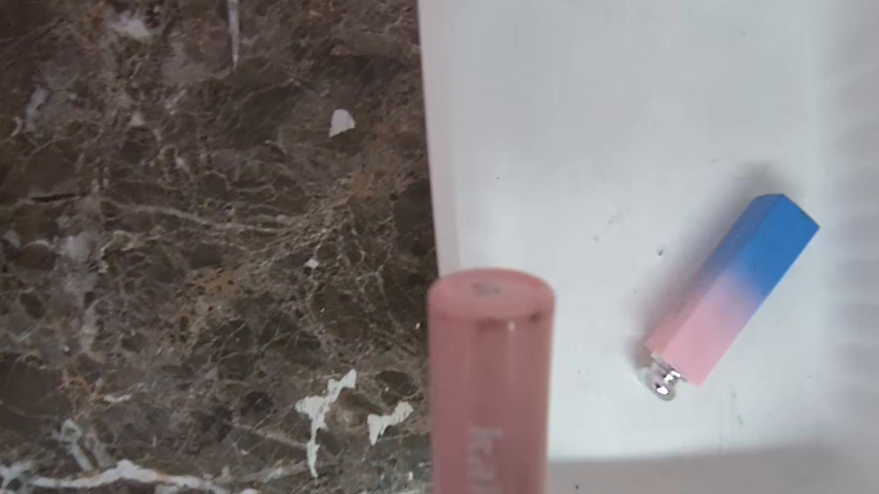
Operator: Sliding the blue-and-pink lipstick located at 731,295 away from the pink lipstick located at 489,414? Push it left or right, as the camera sees it?
Robot: Right
Operator: Would moving the blue-and-pink lipstick located at 731,295 rightward in the camera view bring it horizontally closer to the pink lipstick located at 489,414?
Robot: No
